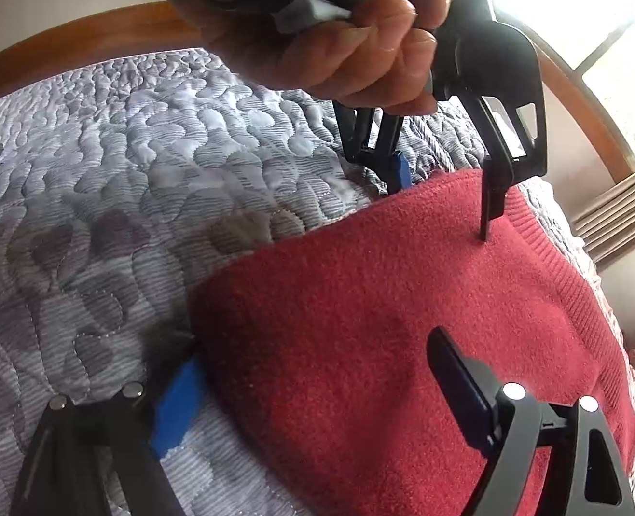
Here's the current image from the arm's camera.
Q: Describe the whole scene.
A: A red knitted garment lies on a grey quilted bedspread with a wavy stitched pattern. Black gripper jaws reach in from the bottom corners, and a hand at the top holds another black gripping tool over the fabric. Curved wooden trim and a bright window are visible in the background.
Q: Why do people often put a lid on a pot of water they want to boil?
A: A lid traps heat and steam, so the water boils faster.
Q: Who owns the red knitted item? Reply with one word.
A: Unknown
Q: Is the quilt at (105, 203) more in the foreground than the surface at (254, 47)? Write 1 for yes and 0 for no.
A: 0
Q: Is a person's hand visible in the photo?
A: Yes, near the top.
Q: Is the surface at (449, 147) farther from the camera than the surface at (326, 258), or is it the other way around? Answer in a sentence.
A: Of the surface at (449, 147) and the surface at (326, 258), the more remote from the camera is the surface at (449, 147).
